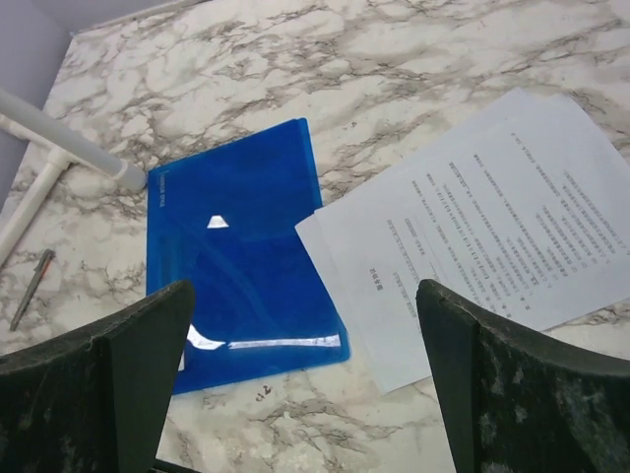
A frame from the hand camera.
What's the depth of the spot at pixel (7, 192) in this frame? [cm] Somewhere near 73.1cm.
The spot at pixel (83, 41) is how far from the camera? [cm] 78.6cm from the camera.
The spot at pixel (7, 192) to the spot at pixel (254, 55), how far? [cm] Close to 55.3cm.
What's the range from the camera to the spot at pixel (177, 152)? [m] It's about 0.577m away.
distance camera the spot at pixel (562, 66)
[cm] Depth: 41.3cm.
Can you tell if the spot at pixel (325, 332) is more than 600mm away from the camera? no
